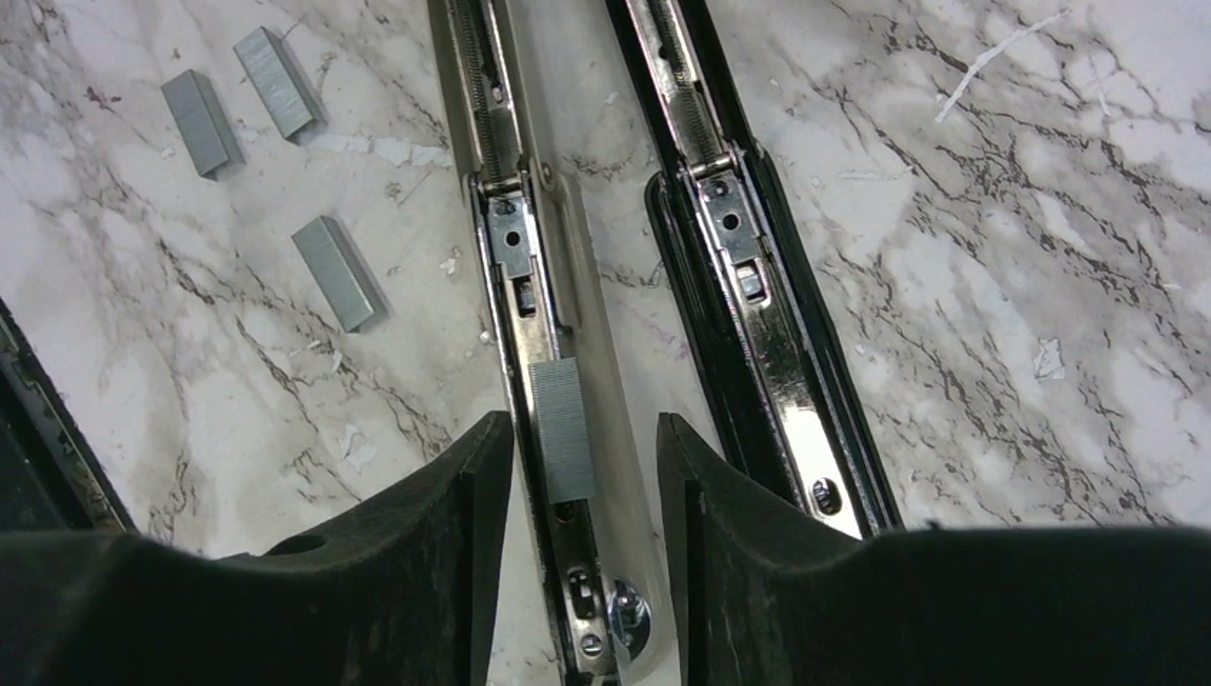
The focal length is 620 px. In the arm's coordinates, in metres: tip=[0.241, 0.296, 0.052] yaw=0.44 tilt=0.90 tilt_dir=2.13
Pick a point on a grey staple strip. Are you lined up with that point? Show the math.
Grey staple strip: pixel (553, 375)
Where the gripper would land if lowered vertically: (596, 419)
Gap right in the picture ≈ -0.010 m
Gap up in the picture ≈ 0.011 m
Picture right, in the arm's axes = (cos(yaw), sin(yaw)) = (cos(0.44), sin(0.44)) = (0.905, 0.426)
Picture up, in the arm's axes = (-sin(yaw), cos(yaw)) = (-0.426, 0.905)
Move = gap right * picture right + gap up * picture up = -0.010 * (0.905, 0.426) + 0.011 * (-0.426, 0.905) = (-0.014, 0.006) m
New position = tip + move = (0.241, 0.296) + (-0.014, 0.006) = (0.227, 0.302) m
Length of the move = sqrt((-0.014)^2 + 0.006^2) = 0.015 m
Lined up (within 0.02 m)? 0.015 < 0.02, so yes
